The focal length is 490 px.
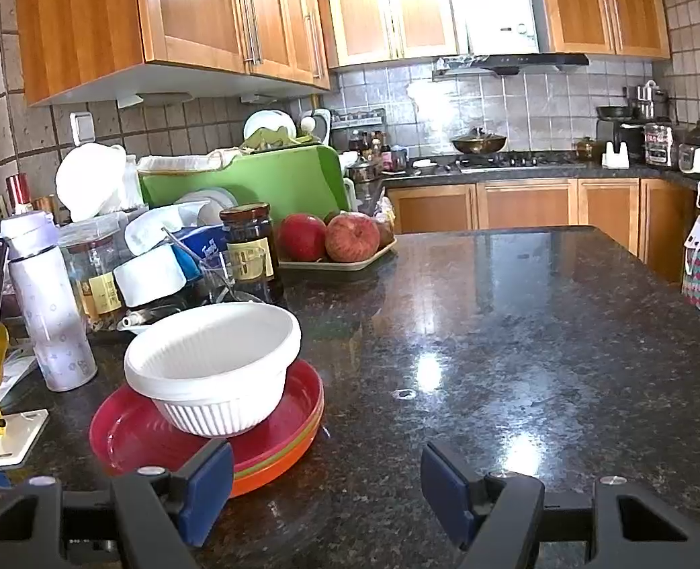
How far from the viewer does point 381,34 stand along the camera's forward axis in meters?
2.707

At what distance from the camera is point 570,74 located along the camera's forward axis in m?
2.883

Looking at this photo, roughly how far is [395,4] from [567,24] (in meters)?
1.030

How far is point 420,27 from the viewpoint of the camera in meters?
2.665

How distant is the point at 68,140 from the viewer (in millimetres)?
1075

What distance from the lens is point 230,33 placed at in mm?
1295

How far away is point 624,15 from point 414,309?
2.960 m

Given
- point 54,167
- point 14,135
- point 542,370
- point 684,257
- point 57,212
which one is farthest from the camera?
point 684,257

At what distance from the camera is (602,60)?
2.781 m

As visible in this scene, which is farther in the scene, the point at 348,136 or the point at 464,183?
the point at 348,136

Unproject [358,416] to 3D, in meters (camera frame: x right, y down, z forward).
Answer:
(0.007, 0.102, 0.382)

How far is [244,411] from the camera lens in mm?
316

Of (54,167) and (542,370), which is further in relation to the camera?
(54,167)

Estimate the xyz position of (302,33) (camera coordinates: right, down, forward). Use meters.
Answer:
(-0.213, -1.200, 2.179)

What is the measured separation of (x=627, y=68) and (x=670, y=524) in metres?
3.591

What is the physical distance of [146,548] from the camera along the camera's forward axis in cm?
6.1

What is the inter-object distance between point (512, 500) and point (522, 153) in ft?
10.623
